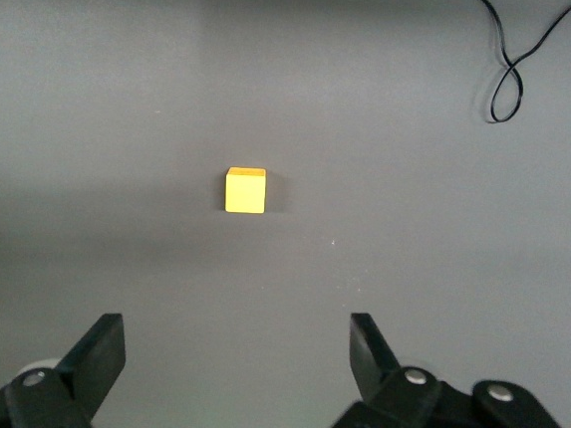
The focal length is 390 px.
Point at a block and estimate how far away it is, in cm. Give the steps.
Pixel: (245, 190)
Edges: (224, 190), (266, 190)
Size in the image = 266 - 224 = 42 px
Actual size ~ 5.4 cm
Depth = focal length * actual size / size in the image = 390 * 5.4 / 42 = 50.1 cm
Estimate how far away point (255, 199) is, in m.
0.500
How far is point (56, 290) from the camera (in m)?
0.595
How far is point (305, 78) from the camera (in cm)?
51.4
